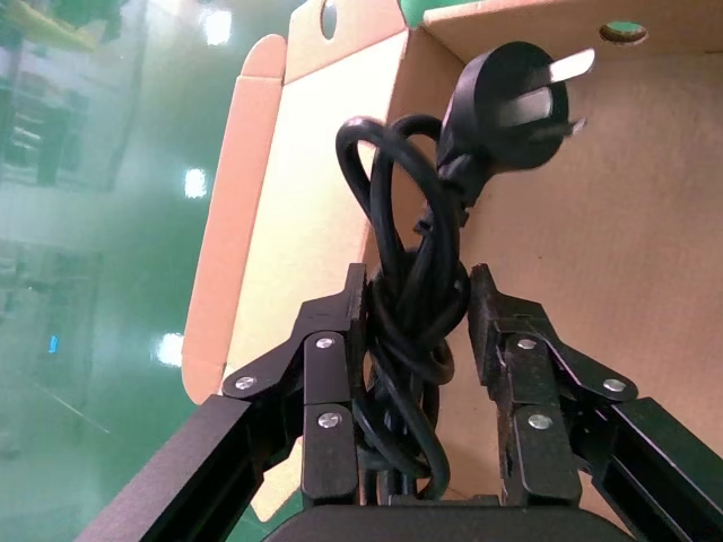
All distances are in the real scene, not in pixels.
line length pixel x=635, y=355 to pixel x=647, y=303:
2.4 cm
distance pixel x=676, y=182 to pixel x=702, y=133:
2.2 cm
pixel x=663, y=313 observed depth:
20.4 cm
